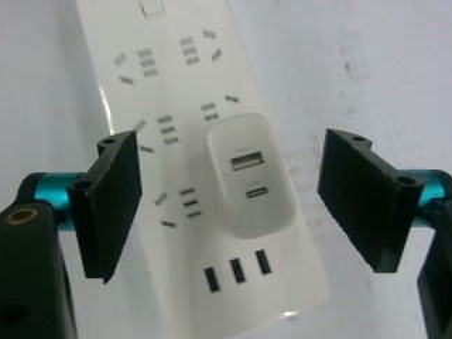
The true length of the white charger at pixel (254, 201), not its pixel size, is 7 centimetres.
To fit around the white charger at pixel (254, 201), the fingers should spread 4 centimetres.
